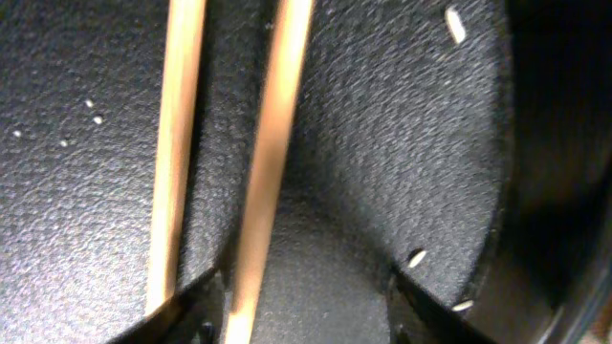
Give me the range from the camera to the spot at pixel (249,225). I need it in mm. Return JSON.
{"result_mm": 83}
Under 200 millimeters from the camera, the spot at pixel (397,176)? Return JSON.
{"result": true}
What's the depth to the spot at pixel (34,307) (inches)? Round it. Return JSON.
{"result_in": 4}
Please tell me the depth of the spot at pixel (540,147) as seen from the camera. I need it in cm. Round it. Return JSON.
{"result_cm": 7}
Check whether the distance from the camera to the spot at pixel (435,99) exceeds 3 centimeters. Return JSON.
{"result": true}
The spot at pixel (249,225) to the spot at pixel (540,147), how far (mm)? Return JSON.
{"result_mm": 75}
